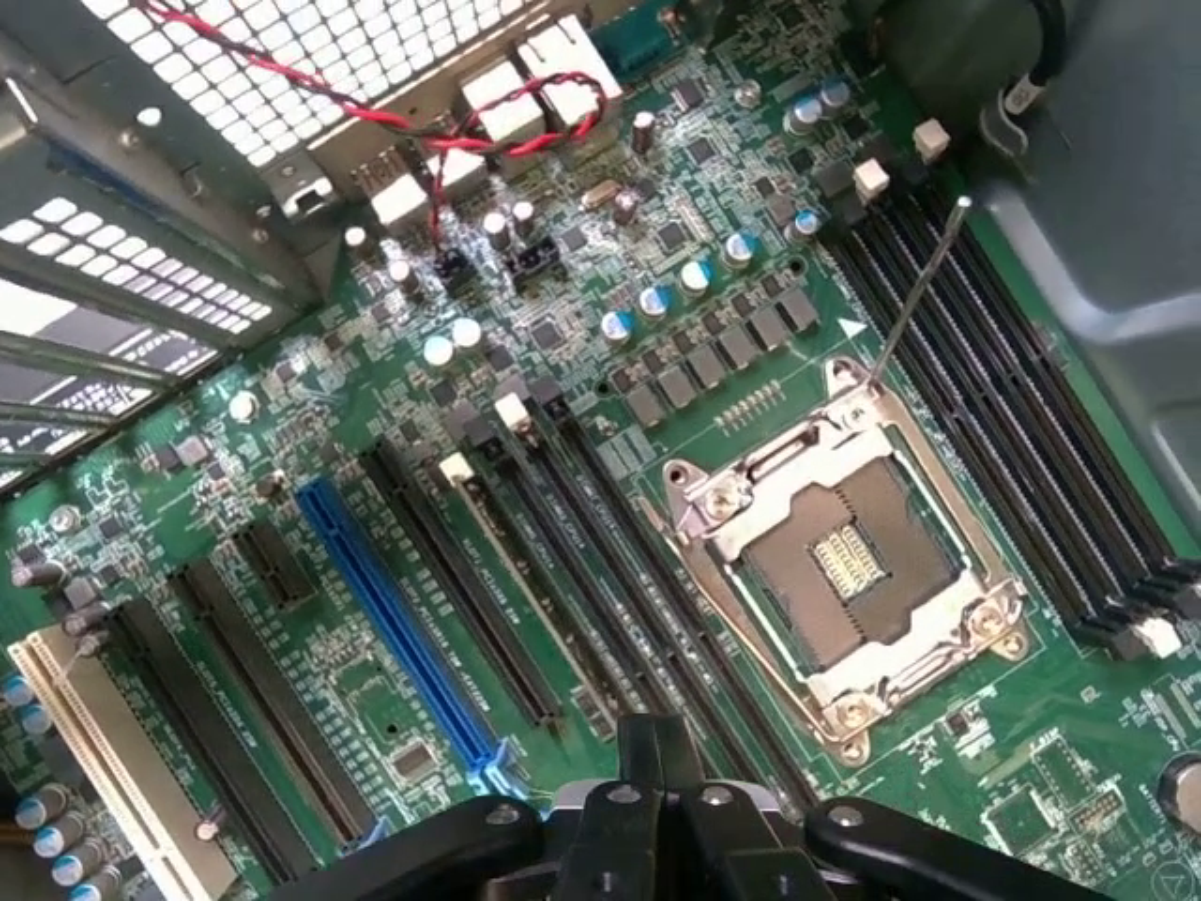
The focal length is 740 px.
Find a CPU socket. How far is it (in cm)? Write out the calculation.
Position in the image: (836, 545)
Opposite edges: (769, 442), (927, 688)
Apparent span = √((927 - 769)² + (688 - 442)²) = 292 px
Physical span ≈ 8.3 cm
Distance = focal length · physical span / apparent span = 740 · 8.3 / 292 = 21.0 cm
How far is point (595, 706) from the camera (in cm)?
20.9
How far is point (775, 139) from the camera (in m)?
0.214
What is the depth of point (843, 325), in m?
0.215
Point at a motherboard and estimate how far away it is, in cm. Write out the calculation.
Position in the image: (577, 468)
Opposite edges: (94, 450), (1136, 450)
Apparent span = 1136 - 94 = 1042 px
Physical span ≈ 30.2 cm
Distance = focal length · physical span / apparent span = 740 · 30.2 / 1042 = 21.4 cm
